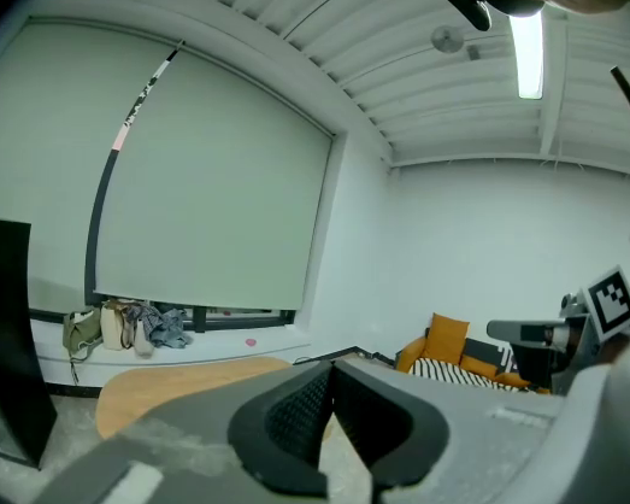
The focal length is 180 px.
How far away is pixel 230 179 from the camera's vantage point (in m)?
1.266

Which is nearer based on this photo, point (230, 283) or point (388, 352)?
point (230, 283)

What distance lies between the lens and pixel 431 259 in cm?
184.0

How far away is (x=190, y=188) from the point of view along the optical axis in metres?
1.105

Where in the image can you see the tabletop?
(165, 386)

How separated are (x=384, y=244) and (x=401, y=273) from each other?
44.9cm

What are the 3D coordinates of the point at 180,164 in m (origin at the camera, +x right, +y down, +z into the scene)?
(-0.917, -0.607, 1.035)

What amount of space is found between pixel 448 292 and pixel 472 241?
0.611 metres

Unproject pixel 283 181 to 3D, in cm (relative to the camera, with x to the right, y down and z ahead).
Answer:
(-27.5, -61.9, 154.0)

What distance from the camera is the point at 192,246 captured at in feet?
3.779

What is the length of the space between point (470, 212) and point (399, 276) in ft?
3.671

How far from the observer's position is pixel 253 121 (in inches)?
51.20

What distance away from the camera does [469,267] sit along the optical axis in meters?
1.533

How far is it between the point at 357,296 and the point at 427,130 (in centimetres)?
211.8

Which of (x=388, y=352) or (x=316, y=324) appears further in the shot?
(x=388, y=352)

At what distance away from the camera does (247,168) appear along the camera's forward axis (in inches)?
52.42

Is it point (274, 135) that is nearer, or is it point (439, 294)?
point (274, 135)

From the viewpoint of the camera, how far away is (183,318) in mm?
1208
